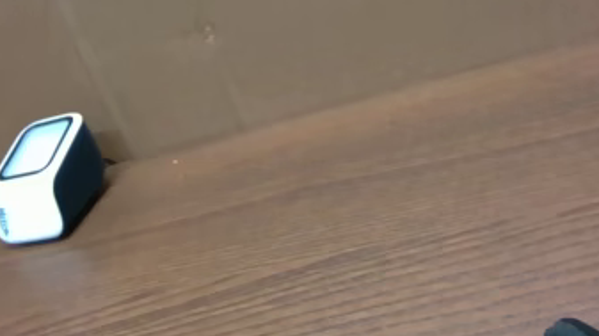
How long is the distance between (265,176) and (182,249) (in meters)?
0.109

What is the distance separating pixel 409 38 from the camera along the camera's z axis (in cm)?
59.4

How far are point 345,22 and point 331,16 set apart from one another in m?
0.016

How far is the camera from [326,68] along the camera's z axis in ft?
2.027

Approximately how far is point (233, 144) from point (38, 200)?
0.683ft

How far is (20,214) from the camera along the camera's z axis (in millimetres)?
557

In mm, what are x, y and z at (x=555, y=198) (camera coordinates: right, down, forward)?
(169, 20, 394)

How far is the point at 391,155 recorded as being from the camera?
19.99 inches

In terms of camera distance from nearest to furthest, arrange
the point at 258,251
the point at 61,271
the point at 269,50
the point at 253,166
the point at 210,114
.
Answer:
the point at 258,251 < the point at 61,271 < the point at 253,166 < the point at 269,50 < the point at 210,114

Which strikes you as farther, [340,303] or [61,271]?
[61,271]

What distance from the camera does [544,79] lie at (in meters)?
0.538

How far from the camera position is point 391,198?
0.455 m

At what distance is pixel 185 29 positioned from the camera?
608 millimetres

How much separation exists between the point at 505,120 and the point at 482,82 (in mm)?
88

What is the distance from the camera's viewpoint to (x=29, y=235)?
0.566 metres

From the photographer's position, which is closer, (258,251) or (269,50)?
(258,251)

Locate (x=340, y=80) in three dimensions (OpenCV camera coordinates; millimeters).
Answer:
(43, -95, 624)

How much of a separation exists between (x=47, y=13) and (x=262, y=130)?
0.271 meters

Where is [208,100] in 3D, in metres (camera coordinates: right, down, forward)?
(-0.104, -0.077, 0.649)

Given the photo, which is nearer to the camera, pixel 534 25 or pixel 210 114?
pixel 534 25

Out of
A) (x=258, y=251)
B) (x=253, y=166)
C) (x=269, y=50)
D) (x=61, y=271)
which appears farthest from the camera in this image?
(x=269, y=50)

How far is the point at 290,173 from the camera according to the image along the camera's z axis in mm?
540

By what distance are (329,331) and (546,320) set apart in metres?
0.120
